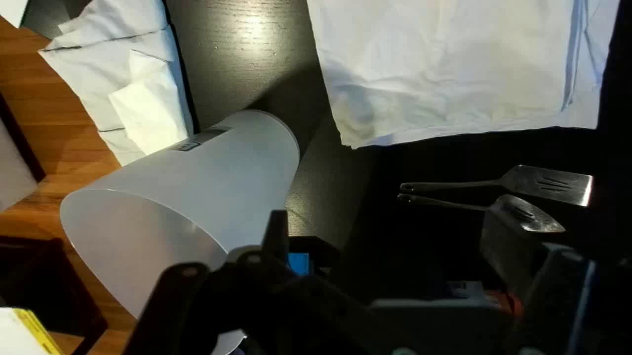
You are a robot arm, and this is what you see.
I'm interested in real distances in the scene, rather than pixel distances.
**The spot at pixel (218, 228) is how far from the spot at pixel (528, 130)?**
47.7 cm

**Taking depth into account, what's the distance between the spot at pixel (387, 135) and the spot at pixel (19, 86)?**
206.6 cm

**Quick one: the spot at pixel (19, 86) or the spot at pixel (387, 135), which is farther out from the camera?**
the spot at pixel (19, 86)

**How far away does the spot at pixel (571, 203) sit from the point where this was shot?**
58.3 cm

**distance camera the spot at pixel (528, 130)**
55.3 cm

